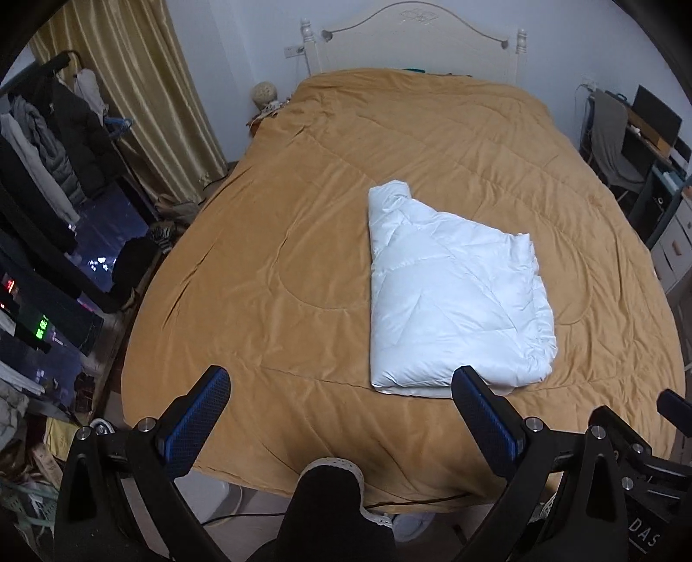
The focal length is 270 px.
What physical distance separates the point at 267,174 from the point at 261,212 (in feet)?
0.638

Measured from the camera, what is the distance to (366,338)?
0.465 metres

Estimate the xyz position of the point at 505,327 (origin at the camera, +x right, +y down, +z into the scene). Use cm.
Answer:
(24.4, 5.5, 33.8)

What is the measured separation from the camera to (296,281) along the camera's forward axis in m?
0.559

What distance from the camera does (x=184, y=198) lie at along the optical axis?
5.057 ft

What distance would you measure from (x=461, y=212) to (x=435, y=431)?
0.519 metres

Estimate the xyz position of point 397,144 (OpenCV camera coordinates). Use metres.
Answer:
(0.205, -0.524, 0.846)

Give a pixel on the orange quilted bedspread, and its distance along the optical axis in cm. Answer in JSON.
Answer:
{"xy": [268, 268], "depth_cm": 58.9}

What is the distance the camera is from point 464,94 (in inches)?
43.22

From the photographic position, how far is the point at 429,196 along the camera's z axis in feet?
2.167

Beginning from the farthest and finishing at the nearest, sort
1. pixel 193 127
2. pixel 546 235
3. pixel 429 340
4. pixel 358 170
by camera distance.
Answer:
pixel 193 127 → pixel 358 170 → pixel 546 235 → pixel 429 340

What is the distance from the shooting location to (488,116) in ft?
3.117

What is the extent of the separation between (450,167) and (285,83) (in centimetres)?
158.7

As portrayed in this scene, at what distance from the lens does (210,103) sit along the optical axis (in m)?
1.454

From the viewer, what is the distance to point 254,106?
1.604 metres

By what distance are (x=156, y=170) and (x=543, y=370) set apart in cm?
194.2

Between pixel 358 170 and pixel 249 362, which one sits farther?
pixel 358 170

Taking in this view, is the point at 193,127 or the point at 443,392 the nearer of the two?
the point at 443,392

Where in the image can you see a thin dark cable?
[414, 502]
